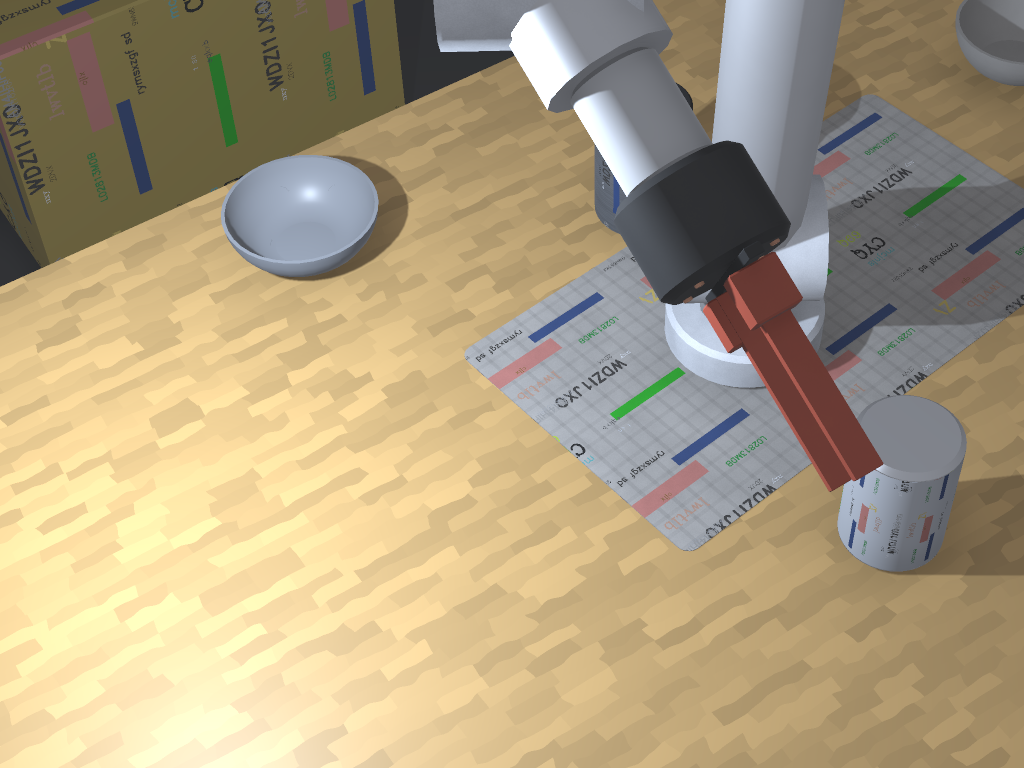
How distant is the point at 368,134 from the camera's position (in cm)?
153.9

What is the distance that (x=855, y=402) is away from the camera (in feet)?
4.320

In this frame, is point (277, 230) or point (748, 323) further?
point (277, 230)

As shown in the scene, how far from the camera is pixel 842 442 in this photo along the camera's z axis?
810mm

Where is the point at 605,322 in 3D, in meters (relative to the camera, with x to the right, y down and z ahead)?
(0.074, -0.049, 1.380)

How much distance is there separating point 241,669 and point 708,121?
65.5 cm

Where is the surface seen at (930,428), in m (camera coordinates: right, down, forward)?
(0.277, 0.029, 1.157)

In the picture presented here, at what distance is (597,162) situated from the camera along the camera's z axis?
1406 mm

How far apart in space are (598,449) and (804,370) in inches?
19.28

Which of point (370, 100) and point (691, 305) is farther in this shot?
point (370, 100)

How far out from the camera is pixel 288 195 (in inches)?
57.80

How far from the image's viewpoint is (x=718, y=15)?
1632 mm

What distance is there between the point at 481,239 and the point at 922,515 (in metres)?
0.461

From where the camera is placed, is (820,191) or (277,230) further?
(277,230)

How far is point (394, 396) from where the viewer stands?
1338mm

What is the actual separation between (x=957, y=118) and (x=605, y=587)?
583mm

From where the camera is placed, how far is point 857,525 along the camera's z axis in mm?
1196
